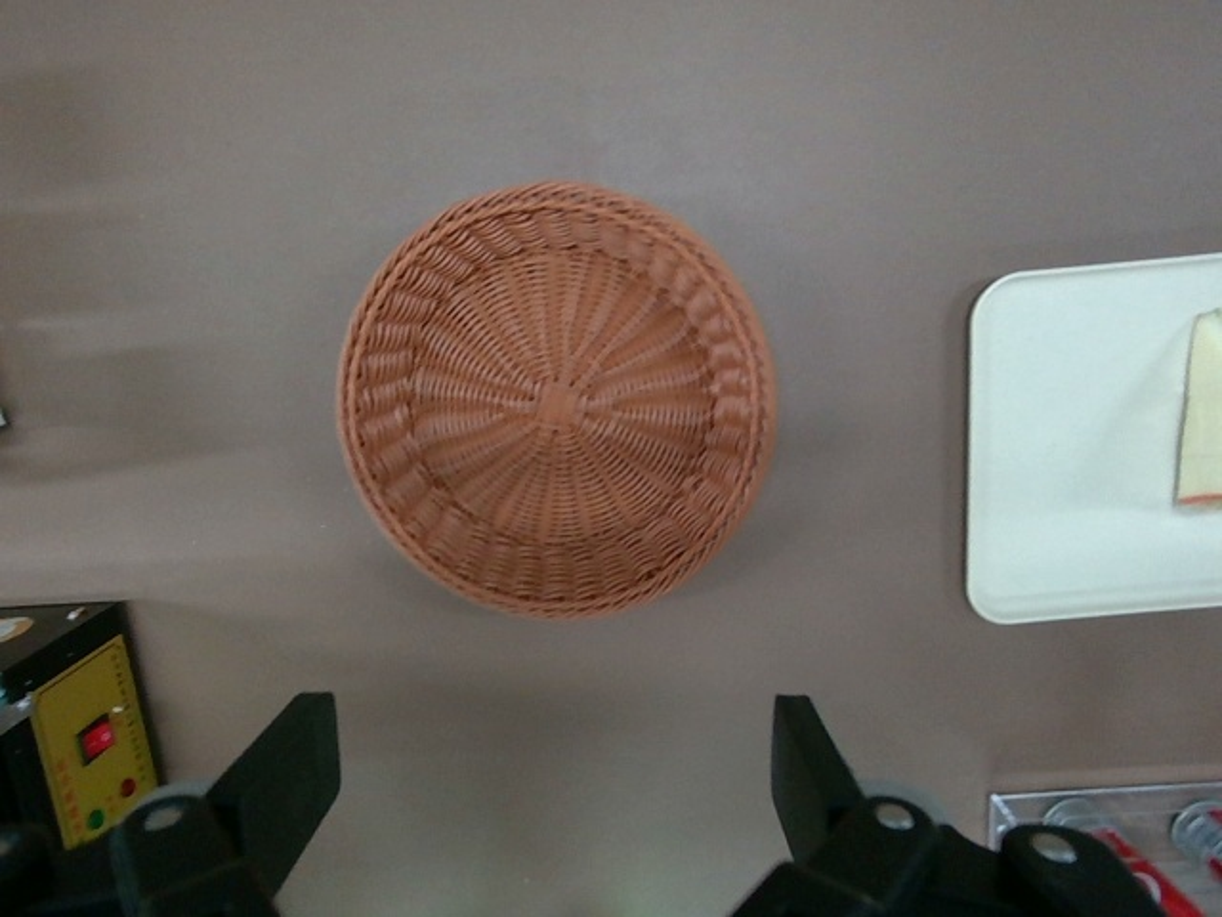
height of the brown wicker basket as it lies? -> The brown wicker basket stands 6.0cm high.
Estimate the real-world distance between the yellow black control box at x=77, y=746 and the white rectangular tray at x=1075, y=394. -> The yellow black control box at x=77, y=746 and the white rectangular tray at x=1075, y=394 are 76.4cm apart.
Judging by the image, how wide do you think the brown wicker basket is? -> The span of the brown wicker basket from edge to edge is 28.8cm.
